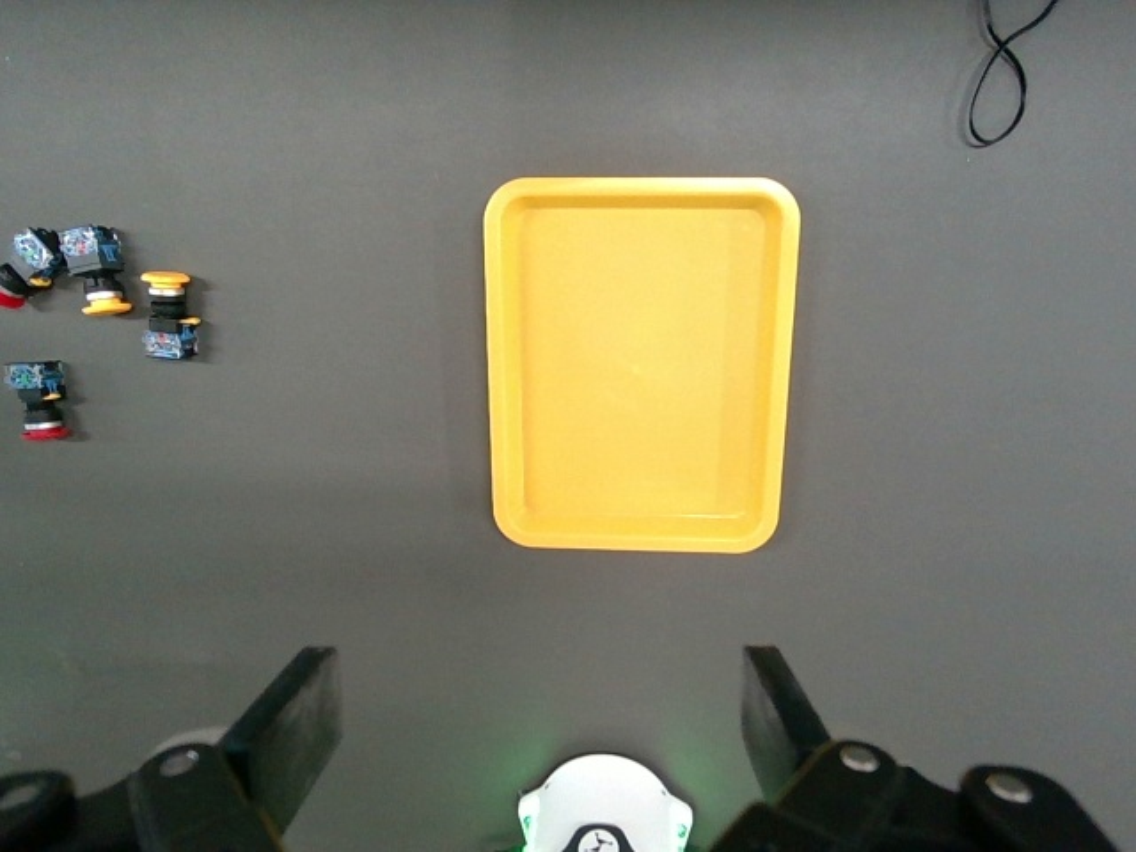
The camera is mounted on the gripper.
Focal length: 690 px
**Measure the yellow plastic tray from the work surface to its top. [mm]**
It's 29 millimeters tall.

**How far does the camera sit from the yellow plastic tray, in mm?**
624 millimeters from the camera.

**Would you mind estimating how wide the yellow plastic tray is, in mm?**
Just about 264 millimeters.

